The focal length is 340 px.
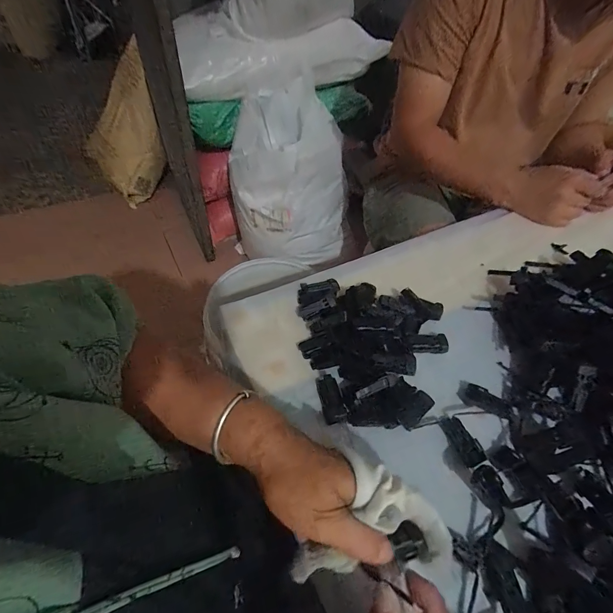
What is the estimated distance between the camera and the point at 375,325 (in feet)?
1.23

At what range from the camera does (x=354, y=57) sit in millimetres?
1014

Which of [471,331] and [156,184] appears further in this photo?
[156,184]

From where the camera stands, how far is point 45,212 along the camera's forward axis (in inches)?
48.47

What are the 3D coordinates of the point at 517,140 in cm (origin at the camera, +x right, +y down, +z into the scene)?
(45.7, -36.0, 73.8)

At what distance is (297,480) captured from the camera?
0.712ft

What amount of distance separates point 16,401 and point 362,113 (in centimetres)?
127.1

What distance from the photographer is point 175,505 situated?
0.23 meters

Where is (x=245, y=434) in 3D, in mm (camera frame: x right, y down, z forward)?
(-44, 93, 246)

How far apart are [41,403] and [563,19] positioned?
88.3cm

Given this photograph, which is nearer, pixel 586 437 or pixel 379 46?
pixel 586 437

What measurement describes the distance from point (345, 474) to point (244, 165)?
0.94m

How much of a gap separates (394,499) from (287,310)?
25.5 cm

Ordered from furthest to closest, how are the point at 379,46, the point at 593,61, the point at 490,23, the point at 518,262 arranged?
1. the point at 379,46
2. the point at 593,61
3. the point at 490,23
4. the point at 518,262

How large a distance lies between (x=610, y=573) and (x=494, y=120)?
2.475 feet

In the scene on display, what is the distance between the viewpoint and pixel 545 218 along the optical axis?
562 mm

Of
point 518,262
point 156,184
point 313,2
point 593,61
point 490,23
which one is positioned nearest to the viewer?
point 518,262

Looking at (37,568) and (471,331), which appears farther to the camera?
(471,331)

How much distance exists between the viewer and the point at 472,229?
0.54 metres

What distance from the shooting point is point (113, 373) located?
0.26 m

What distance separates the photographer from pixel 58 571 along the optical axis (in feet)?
0.50

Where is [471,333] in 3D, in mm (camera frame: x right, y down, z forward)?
(207, 33, 425)

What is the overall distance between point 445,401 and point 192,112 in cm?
99.0
